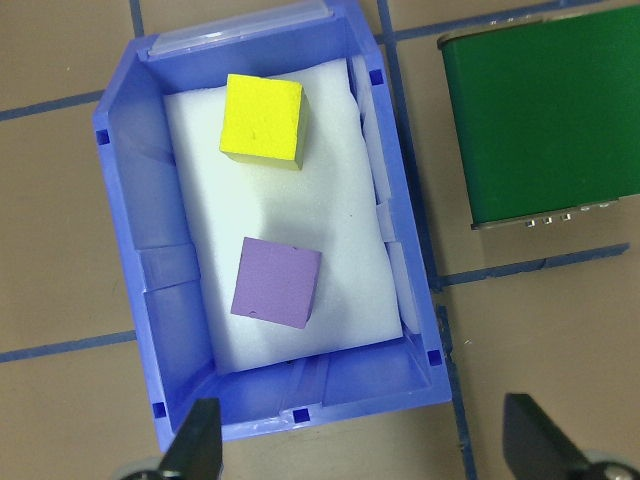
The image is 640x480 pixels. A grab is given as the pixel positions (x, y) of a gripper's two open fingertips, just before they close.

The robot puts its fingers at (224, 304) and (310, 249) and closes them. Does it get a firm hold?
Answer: No

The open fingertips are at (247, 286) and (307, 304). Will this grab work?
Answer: No

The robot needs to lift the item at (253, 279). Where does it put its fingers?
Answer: [[232, 270], [328, 290]]

